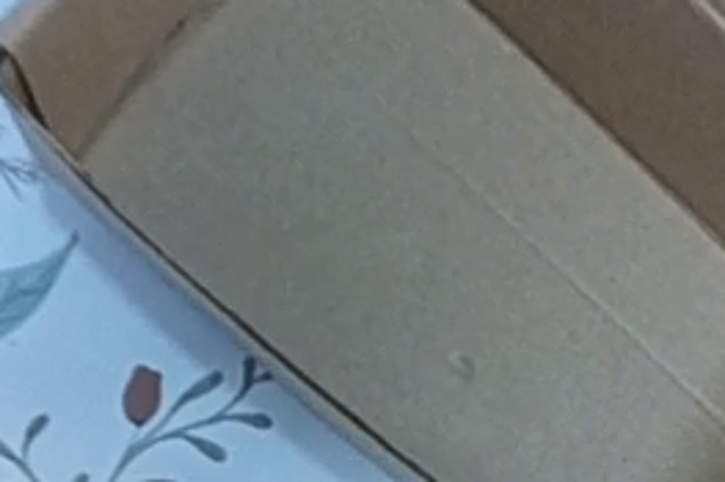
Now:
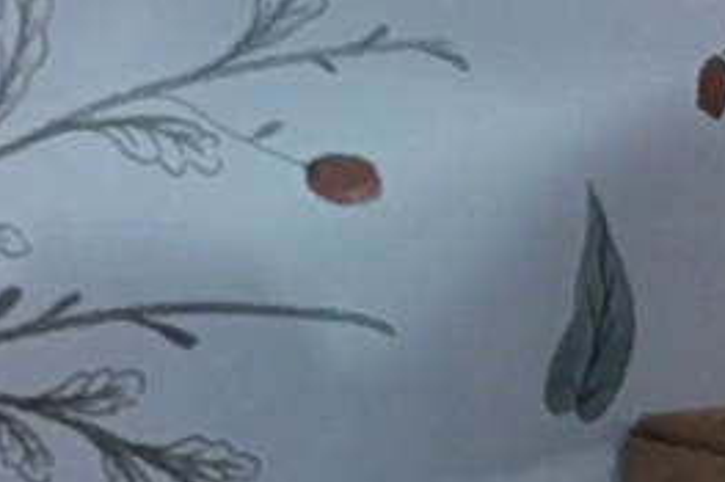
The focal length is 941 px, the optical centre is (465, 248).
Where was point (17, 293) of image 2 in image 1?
out of view
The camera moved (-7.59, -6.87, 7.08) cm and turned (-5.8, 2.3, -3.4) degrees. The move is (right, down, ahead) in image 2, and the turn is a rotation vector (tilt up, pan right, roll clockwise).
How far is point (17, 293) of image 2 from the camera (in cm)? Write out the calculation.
Match in image 1: out of view, so can't triangulate
Depth ≈ 8.6 cm
